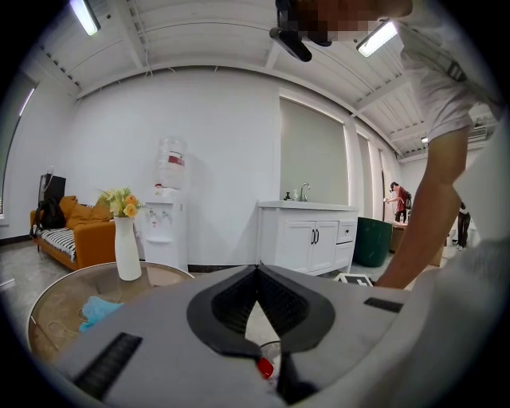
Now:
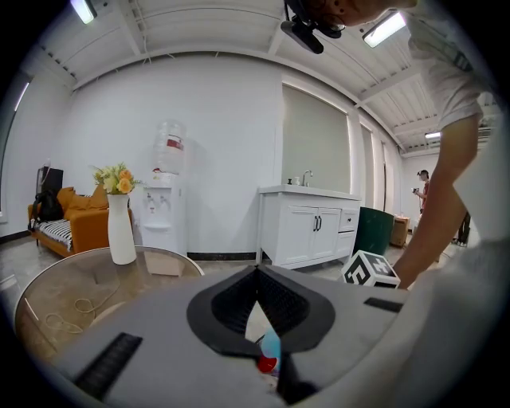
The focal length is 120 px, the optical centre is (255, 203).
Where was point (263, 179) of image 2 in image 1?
[262, 193]
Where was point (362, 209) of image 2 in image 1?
[360, 219]
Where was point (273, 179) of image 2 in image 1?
[272, 192]
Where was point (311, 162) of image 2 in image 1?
[308, 174]
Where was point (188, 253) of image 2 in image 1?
[189, 266]
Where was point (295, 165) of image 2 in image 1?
[293, 177]
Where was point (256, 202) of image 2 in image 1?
[255, 216]
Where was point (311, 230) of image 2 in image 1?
[309, 243]
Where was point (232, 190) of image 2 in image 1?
[231, 204]
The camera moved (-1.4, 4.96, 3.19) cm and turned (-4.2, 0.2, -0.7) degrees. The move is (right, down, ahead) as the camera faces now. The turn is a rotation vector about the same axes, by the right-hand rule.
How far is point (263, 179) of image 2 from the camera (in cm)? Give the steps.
In image 1: (262, 193)
Lens distortion: small
Corrected for the turn = (262, 193) rotated by (4.2, -0.2, 0.7) degrees = (262, 184)
Disparity in y = 184 − 179 = 5 px, too small to triangulate
Depth ≈ 127.8 cm
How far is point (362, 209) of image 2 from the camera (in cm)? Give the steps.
In image 1: (360, 219)
Lens distortion: too large to triangulate
Depth ≈ 122.9 cm
